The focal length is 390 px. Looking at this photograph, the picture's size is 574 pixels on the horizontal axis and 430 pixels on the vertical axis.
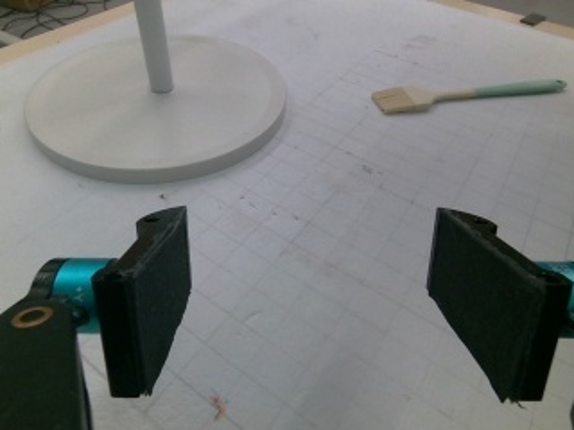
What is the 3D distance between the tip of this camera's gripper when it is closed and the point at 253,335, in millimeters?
99

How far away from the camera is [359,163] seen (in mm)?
290

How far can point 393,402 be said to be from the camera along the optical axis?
0.178 metres

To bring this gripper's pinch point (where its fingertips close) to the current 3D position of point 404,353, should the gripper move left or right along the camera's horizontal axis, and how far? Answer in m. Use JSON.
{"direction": "right", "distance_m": 0.053}

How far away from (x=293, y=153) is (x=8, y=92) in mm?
251

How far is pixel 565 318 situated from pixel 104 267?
0.089m

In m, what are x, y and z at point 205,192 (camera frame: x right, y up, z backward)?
(-0.055, 0.015, -0.259)

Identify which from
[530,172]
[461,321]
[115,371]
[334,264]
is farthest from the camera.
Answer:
[530,172]

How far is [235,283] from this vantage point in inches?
8.40

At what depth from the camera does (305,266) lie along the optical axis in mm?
225

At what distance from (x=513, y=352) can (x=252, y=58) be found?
345 millimetres

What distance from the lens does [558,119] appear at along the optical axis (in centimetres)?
35.2

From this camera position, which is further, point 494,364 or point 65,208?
point 65,208

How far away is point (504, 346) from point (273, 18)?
1.519ft

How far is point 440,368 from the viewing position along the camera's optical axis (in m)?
0.191

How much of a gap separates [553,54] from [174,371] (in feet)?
1.662

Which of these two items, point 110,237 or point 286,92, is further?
point 286,92

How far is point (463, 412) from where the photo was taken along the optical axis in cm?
17.8

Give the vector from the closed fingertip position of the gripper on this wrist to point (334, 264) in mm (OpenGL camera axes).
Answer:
(22, -21, -114)

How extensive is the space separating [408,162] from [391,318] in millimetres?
134

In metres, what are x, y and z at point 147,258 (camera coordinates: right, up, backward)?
(-0.028, -0.009, -0.078)

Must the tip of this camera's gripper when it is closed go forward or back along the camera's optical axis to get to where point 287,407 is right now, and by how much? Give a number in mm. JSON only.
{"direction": "forward", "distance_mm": 59}

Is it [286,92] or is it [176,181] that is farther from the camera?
[286,92]

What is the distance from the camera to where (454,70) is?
1.317 ft

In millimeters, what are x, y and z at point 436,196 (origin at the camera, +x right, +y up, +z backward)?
(103, 13, -273)

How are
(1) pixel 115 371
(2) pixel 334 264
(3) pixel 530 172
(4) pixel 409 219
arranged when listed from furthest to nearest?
(3) pixel 530 172 > (4) pixel 409 219 > (2) pixel 334 264 > (1) pixel 115 371

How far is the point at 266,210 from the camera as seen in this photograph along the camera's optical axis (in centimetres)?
25.1
